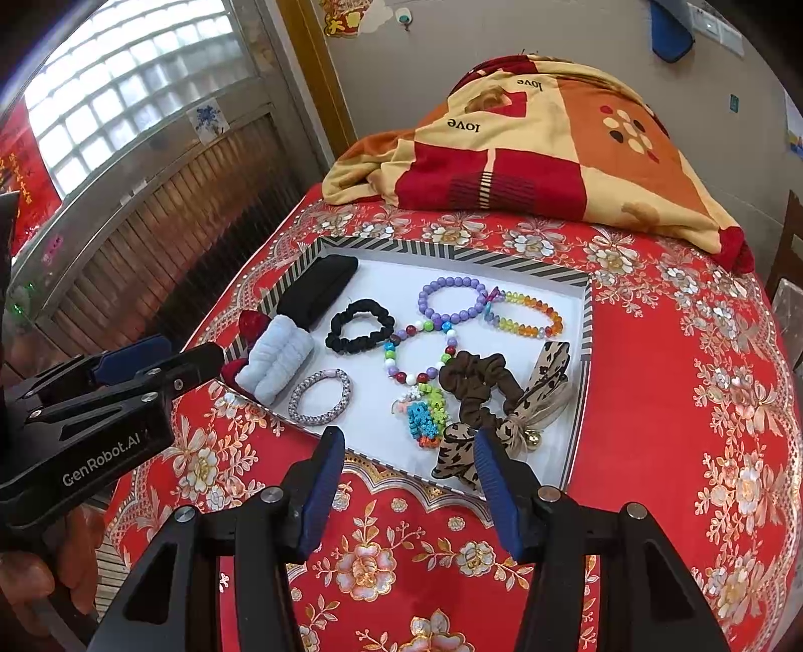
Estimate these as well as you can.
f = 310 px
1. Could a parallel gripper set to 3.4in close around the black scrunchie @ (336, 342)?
yep
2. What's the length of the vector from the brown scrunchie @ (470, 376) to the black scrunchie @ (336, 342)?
around 5.2in
